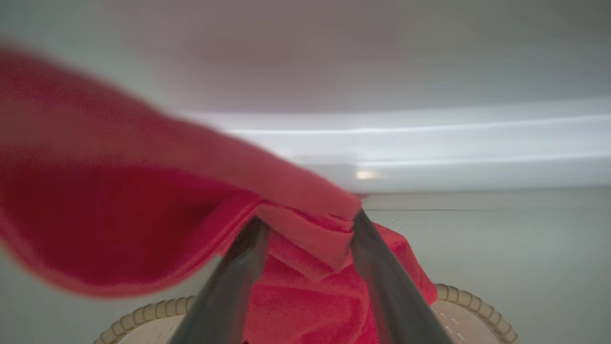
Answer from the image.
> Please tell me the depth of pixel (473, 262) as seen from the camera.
Roughly 27.8 centimeters from the viewpoint.
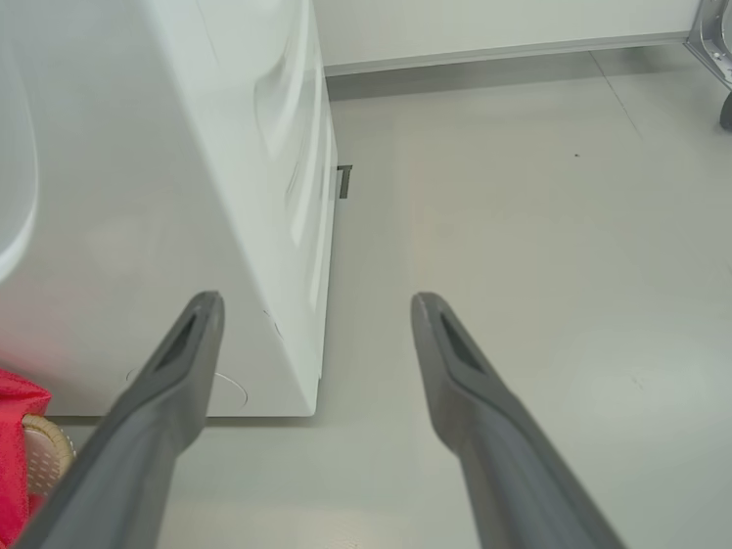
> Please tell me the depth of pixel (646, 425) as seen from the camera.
Roughly 45.6 centimeters from the viewpoint.
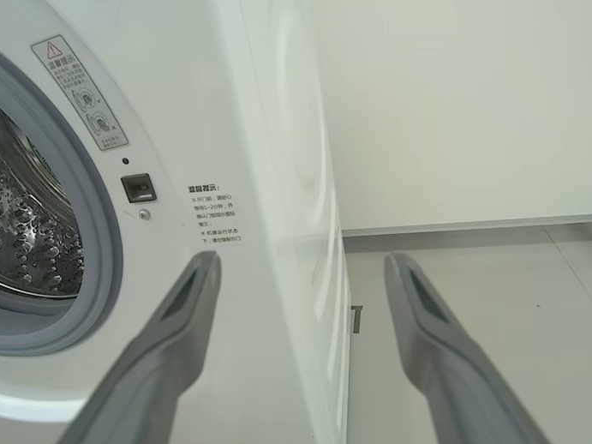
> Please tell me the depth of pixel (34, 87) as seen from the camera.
Roughly 26.4 centimeters from the viewpoint.
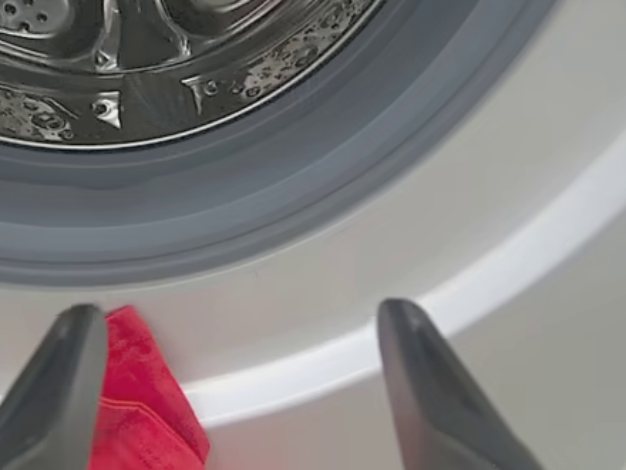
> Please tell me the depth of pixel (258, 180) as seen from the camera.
Roughly 23.9 centimeters from the viewpoint.
